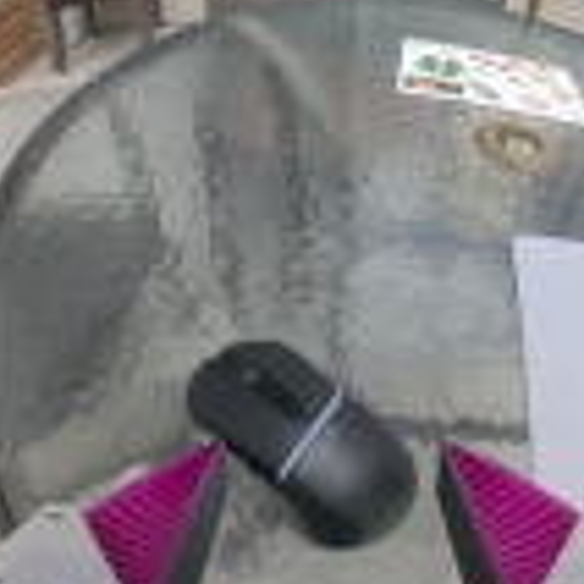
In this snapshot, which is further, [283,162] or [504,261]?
[283,162]

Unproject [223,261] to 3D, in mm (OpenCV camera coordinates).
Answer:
(-44, -19, 304)

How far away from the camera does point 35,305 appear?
28.6 cm

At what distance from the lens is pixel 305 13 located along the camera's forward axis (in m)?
0.595

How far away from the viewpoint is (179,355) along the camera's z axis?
0.856 ft

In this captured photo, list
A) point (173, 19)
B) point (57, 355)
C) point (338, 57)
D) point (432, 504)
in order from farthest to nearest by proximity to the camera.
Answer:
point (173, 19), point (338, 57), point (57, 355), point (432, 504)

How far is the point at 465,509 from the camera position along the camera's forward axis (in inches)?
4.36

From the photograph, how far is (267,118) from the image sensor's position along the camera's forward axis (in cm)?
41.1

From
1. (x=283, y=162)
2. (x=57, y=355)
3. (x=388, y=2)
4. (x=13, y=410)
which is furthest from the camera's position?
(x=388, y=2)

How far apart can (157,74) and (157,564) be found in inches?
20.42

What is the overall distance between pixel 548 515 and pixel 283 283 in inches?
8.37

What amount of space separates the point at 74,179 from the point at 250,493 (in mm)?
296

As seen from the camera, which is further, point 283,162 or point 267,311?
point 283,162

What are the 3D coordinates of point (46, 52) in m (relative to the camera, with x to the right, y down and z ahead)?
(-1.639, -1.523, 2.562)

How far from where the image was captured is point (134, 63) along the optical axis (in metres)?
0.517

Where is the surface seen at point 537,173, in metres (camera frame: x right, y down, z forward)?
(0.201, -0.096, 0.352)

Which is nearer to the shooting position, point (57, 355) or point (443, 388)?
point (443, 388)

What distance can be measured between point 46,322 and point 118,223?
93mm

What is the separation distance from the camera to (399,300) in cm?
27.8

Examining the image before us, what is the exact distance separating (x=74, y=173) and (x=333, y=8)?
0.459 metres

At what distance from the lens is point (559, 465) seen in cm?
20.3

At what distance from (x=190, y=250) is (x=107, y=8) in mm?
3144

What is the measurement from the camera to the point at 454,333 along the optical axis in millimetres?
261
